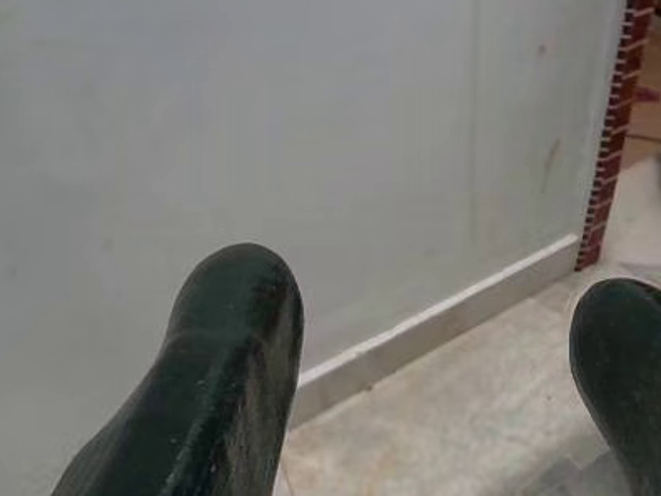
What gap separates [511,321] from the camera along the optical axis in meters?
1.213

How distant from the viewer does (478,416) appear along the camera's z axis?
104.9 centimetres

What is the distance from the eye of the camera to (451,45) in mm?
890

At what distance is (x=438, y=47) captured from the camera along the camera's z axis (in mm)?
881

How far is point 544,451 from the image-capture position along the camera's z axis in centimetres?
98.7

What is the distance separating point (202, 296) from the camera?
88 mm

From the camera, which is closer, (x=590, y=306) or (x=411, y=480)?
(x=590, y=306)

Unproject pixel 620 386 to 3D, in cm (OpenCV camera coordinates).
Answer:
(3.9, 1.9, 8.8)

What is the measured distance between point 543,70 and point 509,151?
0.426ft

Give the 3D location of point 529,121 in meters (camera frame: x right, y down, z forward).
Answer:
(0.312, -0.199, 1.043)

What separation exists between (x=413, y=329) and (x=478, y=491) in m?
0.284

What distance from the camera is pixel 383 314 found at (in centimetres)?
107.7

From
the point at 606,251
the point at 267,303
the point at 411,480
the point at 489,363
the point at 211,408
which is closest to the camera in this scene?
the point at 211,408

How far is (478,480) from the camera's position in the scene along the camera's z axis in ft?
3.150

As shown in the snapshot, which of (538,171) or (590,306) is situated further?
(538,171)

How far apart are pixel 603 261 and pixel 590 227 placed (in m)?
0.119

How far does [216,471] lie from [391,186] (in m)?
0.899

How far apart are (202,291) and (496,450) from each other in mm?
993

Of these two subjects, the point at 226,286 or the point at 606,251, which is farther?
the point at 606,251

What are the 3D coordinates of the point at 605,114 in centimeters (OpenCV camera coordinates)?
(46.6, -22.7, 111.8)

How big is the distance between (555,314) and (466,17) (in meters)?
0.589

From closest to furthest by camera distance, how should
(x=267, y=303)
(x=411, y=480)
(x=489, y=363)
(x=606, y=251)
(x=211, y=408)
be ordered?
(x=211, y=408), (x=267, y=303), (x=411, y=480), (x=489, y=363), (x=606, y=251)

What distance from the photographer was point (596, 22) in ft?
3.341
